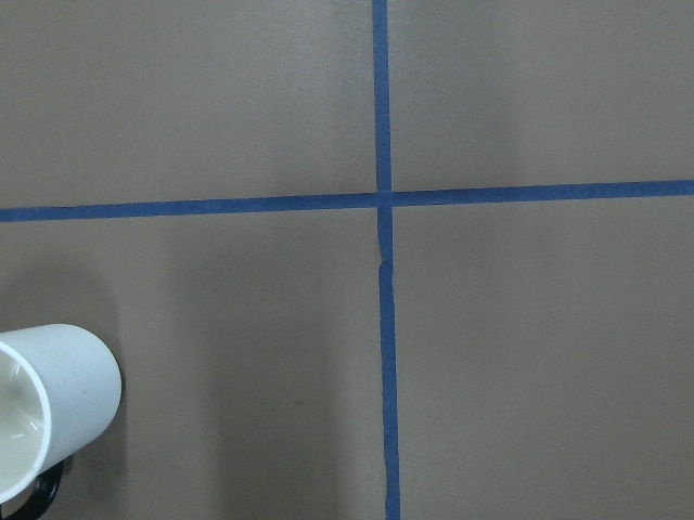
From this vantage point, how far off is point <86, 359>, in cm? Roughly 32.5 cm
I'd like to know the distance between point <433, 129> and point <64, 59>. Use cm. Roughly 27.0 cm
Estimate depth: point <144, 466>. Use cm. Roughly 35.8 cm
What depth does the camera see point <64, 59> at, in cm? Roughly 36.2 cm
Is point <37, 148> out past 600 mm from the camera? No
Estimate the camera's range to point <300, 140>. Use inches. Roughly 13.7 in
